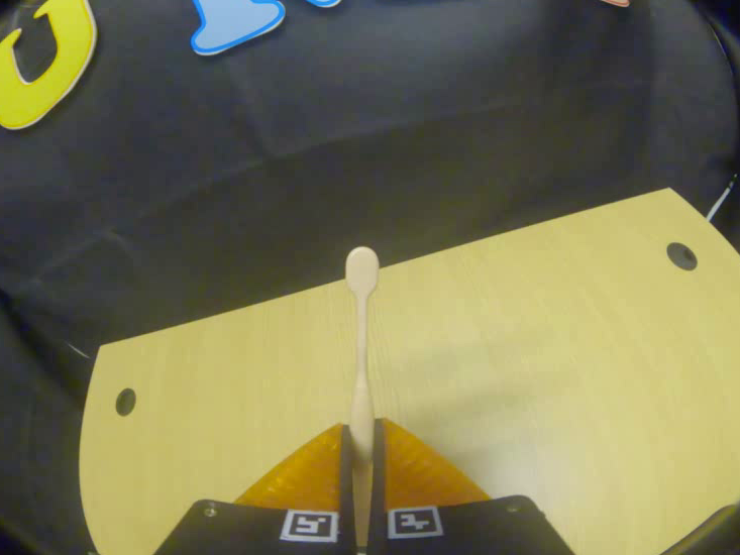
deeper object, pixel (605,348) vs pixel (621,244) ... pixel (621,244)
less depth (pixel (481,268) vs pixel (568,411)) ... pixel (568,411)
distance from camera to pixel (159,101) (inches) ... 10.2
range to pixel (572,144) (inches) ... 13.8
